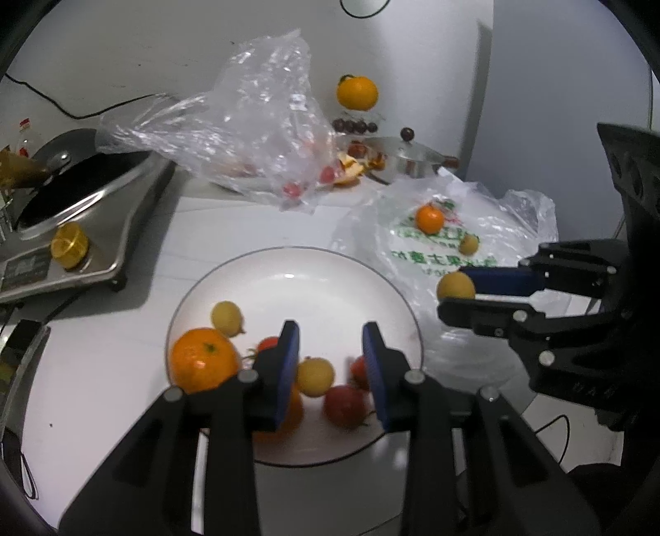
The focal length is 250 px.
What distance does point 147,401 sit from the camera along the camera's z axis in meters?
0.131

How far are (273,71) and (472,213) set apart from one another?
349 mm

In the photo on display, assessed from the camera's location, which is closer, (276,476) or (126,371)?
(276,476)

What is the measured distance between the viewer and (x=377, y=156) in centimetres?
43.0

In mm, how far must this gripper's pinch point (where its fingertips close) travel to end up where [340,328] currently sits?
67

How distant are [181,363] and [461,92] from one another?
1051mm

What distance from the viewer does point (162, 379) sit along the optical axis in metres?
0.148

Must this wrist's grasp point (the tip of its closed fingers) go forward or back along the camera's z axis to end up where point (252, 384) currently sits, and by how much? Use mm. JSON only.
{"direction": "back", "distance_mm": 57}

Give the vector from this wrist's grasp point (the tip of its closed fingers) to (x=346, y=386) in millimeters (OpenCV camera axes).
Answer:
(12, 37, 7)

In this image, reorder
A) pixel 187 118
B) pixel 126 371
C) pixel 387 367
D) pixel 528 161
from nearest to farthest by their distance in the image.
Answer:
1. pixel 387 367
2. pixel 126 371
3. pixel 187 118
4. pixel 528 161

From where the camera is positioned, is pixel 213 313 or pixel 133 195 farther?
pixel 133 195

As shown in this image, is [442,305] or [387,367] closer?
[387,367]

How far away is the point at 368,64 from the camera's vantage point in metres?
0.524

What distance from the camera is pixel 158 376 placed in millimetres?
149

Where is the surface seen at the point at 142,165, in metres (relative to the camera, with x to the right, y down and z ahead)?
(-0.249, -0.136, 0.253)

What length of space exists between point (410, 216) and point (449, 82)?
0.713m

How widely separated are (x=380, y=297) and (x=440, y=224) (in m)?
0.181

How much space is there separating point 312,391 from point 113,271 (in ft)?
0.575

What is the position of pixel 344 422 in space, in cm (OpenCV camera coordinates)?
(1.0, 8.8, 12.2)

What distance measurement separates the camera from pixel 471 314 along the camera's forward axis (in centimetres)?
11.6

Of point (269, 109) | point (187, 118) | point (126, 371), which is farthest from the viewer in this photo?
point (187, 118)

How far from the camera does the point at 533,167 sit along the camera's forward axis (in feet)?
1.429

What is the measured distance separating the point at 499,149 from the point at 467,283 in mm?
626

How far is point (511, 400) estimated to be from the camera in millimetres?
145

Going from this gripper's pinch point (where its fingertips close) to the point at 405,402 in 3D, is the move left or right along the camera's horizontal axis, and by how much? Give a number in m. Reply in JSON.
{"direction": "right", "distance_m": 0.025}

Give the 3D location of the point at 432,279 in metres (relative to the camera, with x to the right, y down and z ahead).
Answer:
(0.117, 0.015, 0.263)

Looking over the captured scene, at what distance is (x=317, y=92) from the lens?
539 mm
